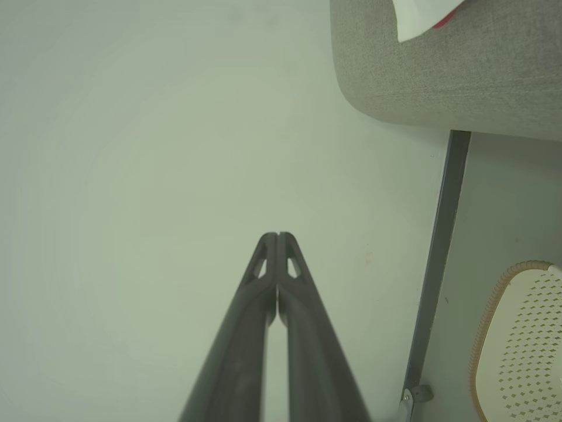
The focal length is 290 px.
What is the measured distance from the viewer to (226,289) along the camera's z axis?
0.66 metres

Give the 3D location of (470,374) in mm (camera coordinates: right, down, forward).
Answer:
(311, 268, 442)

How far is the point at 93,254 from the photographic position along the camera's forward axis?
1.944 ft

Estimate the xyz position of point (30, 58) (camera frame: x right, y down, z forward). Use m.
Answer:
(-0.393, -0.239, 0.471)

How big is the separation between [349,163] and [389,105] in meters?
0.28

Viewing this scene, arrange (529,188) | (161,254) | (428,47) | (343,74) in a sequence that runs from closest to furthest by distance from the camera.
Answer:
(428,47)
(343,74)
(529,188)
(161,254)

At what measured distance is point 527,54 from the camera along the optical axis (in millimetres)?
145

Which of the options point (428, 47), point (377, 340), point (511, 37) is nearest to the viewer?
point (511, 37)

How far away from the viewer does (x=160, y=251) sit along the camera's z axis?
612 mm

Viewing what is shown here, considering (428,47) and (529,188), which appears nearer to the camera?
(428,47)

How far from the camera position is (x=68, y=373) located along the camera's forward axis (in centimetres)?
69.2

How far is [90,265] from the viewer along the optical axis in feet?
1.97

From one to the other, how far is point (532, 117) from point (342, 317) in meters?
0.68

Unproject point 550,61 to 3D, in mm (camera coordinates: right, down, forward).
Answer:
(129, -72, 136)

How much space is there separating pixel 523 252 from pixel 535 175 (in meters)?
0.14

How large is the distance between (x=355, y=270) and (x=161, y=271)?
1.474 feet

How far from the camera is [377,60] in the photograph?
29.4 centimetres

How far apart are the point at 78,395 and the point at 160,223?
0.55 meters

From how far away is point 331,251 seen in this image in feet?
2.23

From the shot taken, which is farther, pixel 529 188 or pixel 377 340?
pixel 377 340

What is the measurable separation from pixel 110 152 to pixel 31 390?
66.3cm

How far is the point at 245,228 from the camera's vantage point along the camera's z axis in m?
0.63

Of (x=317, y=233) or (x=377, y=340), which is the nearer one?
(x=317, y=233)
